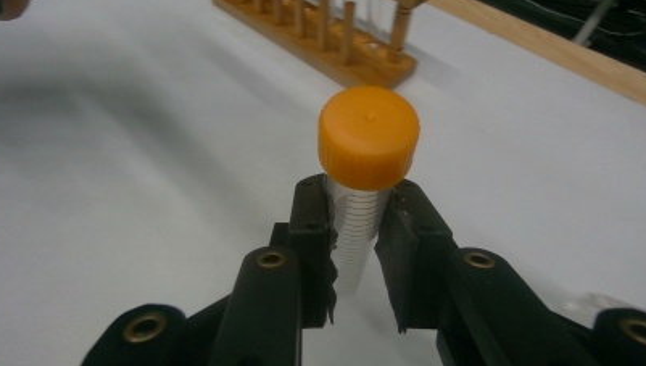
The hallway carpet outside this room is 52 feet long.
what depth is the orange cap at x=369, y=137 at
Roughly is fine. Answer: roughly 55 millimetres
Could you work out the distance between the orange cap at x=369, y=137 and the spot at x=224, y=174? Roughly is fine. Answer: roughly 224 millimetres
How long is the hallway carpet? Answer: 52 feet
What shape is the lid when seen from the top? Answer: Round
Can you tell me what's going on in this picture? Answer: A black gripper is holding a clear tube with an orange cap above a white surface, with a wooden rack in the background.
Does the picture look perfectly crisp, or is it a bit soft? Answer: A bit soft and grainy
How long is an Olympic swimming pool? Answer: 50 metres
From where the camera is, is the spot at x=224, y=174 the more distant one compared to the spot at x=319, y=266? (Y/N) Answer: Y
